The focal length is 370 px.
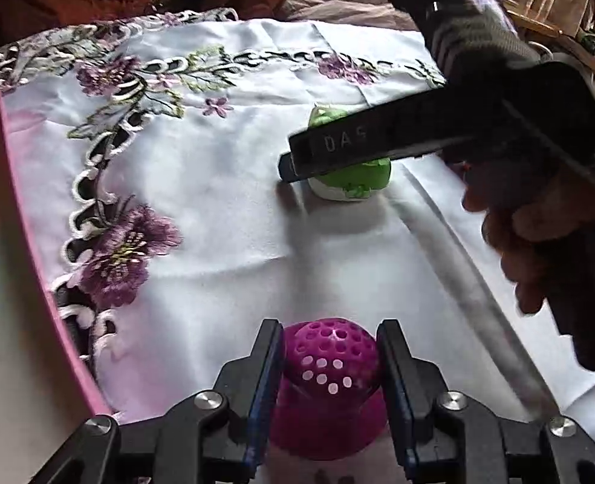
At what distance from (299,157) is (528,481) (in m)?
0.144

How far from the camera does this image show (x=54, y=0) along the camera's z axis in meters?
0.463

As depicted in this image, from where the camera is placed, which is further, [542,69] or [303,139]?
[303,139]

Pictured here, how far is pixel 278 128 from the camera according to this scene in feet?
0.878

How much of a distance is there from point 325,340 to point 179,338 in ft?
0.253

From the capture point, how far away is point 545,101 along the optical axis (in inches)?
3.64

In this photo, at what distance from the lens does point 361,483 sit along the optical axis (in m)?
0.128

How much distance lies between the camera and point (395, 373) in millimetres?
90

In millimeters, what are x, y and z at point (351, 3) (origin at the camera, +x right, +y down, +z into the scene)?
(86, -413, 546)

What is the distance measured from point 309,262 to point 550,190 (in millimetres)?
124

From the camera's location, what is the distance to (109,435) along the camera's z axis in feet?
0.220

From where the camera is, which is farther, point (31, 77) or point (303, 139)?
point (31, 77)

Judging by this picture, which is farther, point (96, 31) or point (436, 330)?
point (96, 31)

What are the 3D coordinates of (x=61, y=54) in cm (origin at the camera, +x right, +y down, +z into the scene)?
(-25.3, -19.2, 29.7)

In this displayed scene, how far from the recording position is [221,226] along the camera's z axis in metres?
0.201

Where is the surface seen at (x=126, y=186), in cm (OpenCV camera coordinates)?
(-10.3, -3.3, 20.6)

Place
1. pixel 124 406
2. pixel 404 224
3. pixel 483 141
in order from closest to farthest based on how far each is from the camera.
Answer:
pixel 483 141 < pixel 124 406 < pixel 404 224

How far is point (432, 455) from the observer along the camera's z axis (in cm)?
6.5

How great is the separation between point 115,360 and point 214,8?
0.589 metres

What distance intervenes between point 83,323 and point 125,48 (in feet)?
0.971

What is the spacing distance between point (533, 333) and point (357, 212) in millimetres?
134

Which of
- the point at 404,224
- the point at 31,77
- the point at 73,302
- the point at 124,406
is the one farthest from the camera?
the point at 31,77

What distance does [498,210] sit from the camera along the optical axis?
0.464ft
